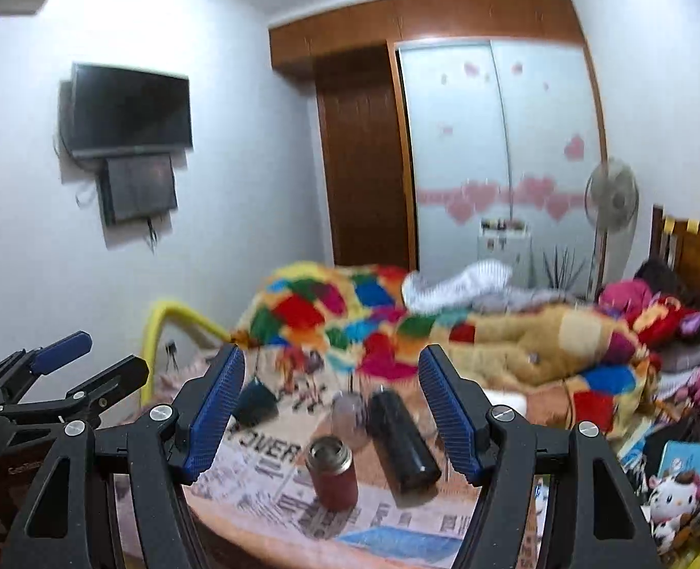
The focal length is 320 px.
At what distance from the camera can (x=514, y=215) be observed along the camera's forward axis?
2035 mm

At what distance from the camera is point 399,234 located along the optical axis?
2.992 metres

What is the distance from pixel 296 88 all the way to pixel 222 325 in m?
2.303

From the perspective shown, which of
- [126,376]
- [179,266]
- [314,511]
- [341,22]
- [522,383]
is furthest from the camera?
[341,22]

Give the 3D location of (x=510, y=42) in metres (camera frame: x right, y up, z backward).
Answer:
(1.215, 1.722, -1.576)

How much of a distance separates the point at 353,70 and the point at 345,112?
44.0 centimetres

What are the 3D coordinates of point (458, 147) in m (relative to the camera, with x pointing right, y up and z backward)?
(0.795, 0.968, -2.033)

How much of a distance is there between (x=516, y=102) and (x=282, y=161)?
1.944 meters

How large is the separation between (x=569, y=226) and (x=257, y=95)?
256.3cm

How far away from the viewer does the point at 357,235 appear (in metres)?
3.166

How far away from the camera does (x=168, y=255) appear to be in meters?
1.464

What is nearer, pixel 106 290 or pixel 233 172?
pixel 106 290

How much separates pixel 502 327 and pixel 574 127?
188.4 cm

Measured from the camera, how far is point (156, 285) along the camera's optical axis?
1.393 metres

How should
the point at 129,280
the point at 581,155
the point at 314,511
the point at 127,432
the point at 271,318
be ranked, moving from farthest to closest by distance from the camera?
the point at 581,155 → the point at 129,280 → the point at 271,318 → the point at 314,511 → the point at 127,432

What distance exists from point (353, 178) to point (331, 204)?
0.360 m

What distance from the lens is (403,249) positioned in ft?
9.921

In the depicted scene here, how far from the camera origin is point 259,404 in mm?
560

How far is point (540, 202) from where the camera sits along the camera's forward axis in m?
1.923

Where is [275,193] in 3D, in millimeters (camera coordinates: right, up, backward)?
(-593, 729, -2431)

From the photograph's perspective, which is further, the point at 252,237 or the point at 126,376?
the point at 252,237

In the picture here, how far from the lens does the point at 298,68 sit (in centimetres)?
231.4

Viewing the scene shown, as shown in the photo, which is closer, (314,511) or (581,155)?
(314,511)
